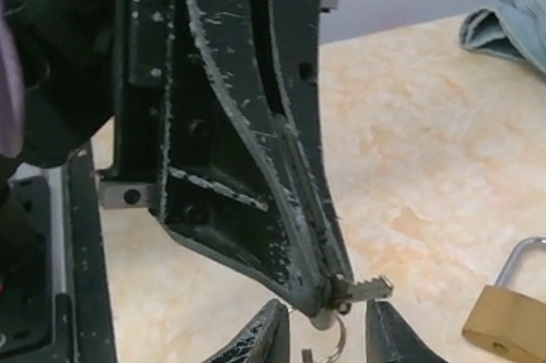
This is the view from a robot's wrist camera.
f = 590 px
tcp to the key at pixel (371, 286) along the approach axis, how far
11 millimeters.
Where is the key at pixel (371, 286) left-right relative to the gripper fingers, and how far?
11 millimeters to the right.
